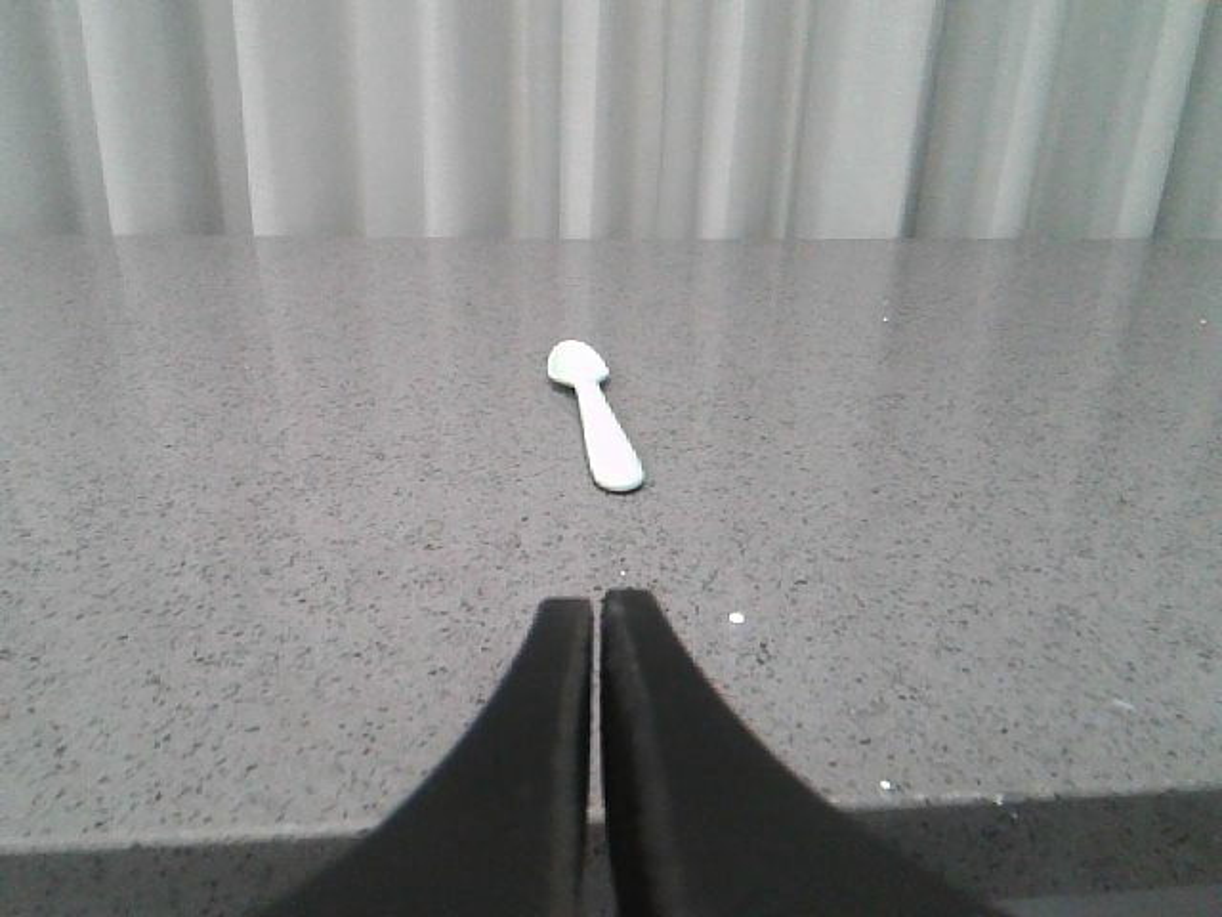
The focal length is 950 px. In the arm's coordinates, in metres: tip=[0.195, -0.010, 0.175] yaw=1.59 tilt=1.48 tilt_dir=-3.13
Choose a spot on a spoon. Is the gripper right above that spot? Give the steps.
Spoon: at (598, 415)
Going straight down, the gripper lands: below the image
Offset right in the image ≈ 0.015 m
Offset up in the image ≈ 0.313 m
Image right, in the arm's axes = (cos(yaw), sin(yaw)) = (cos(1.59), sin(1.59)) = (-0.019, 1.000)
Image up, in the arm's axes = (-sin(yaw), cos(yaw)) = (-1.000, -0.019)
Move = offset right · image right + offset up · image up = 0.015 · (-0.019, 1.000) + 0.313 · (-1.000, -0.019) = (-0.313, 0.009) m
Goal = tip + move = (0.195, -0.010) + (-0.313, 0.009) = (-0.118, -0.001) m
Length of the move = √((-0.313)² + 0.009²) = 0.313 m
Lined up (within 0.02 m)? 0.313 ≥ 0.02, so no
